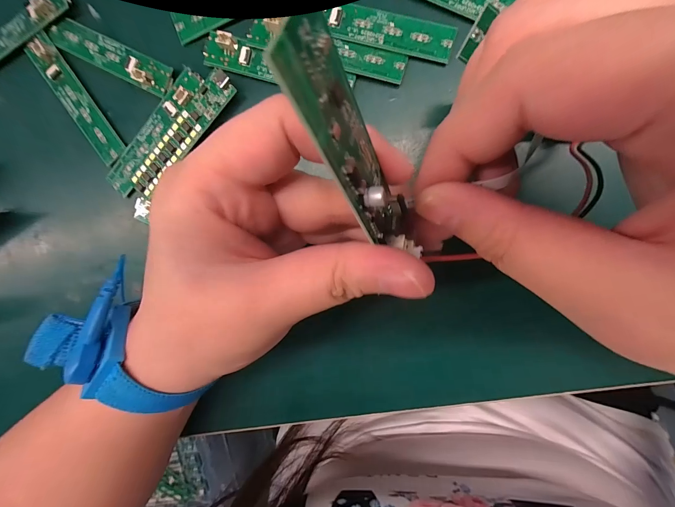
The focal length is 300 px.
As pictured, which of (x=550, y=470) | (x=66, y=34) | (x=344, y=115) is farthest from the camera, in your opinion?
(x=550, y=470)

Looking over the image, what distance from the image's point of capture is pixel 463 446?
217 millimetres

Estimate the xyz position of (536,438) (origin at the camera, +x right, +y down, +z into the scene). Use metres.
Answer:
(0.151, 0.139, 0.227)

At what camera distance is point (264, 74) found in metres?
0.161

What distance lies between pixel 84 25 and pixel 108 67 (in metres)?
0.029

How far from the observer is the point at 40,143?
207 millimetres

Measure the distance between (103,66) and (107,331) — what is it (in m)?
0.155

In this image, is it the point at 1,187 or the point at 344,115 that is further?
the point at 1,187

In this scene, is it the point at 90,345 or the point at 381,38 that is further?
the point at 381,38

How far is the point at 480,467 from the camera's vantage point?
192 mm

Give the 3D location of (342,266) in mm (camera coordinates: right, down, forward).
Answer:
(1, 3, 83)

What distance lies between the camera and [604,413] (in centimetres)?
27.7

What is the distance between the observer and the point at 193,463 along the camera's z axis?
0.460 m

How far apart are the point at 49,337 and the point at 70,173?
16.7cm

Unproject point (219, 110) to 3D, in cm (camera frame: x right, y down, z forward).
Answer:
(-6.4, -7.8, 16.1)

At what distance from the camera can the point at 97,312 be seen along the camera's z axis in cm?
11.6

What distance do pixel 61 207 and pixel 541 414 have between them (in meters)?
0.397

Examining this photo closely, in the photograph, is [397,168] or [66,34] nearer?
[397,168]

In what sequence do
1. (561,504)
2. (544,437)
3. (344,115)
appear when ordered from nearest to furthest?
1. (344,115)
2. (561,504)
3. (544,437)

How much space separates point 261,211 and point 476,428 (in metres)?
0.240

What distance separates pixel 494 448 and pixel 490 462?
18 mm

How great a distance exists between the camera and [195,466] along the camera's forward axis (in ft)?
1.510

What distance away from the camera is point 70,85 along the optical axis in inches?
6.96
